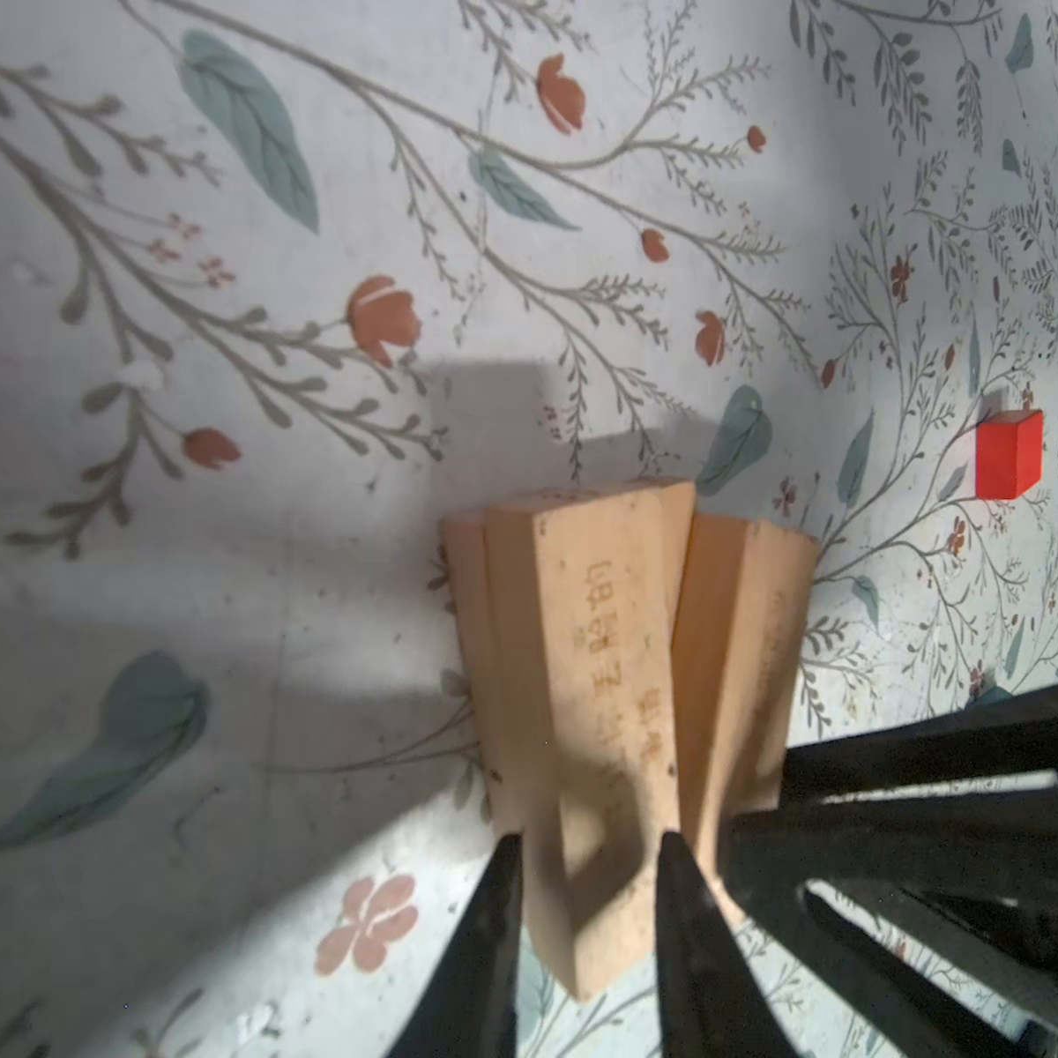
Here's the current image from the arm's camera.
### Check whether the width of the red block is under 4cm. Return JSON.
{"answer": true}

